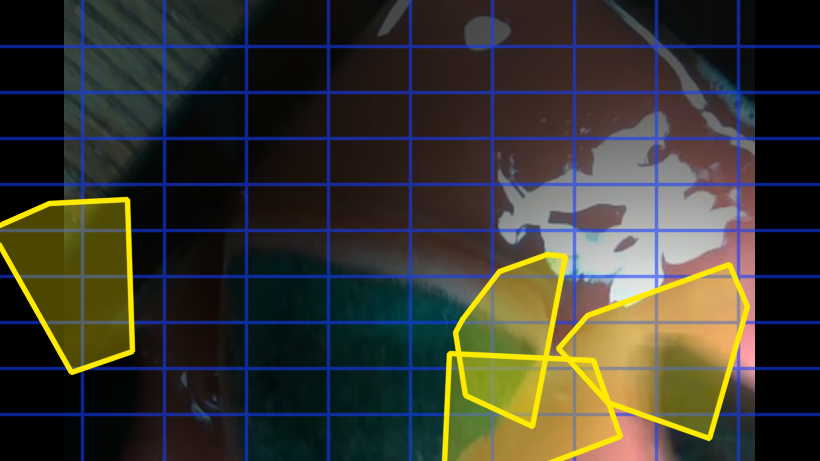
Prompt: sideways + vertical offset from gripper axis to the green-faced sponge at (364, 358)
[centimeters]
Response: 0.5 to the left, then 0.0 up

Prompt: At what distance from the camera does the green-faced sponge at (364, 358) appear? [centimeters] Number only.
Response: 9.6

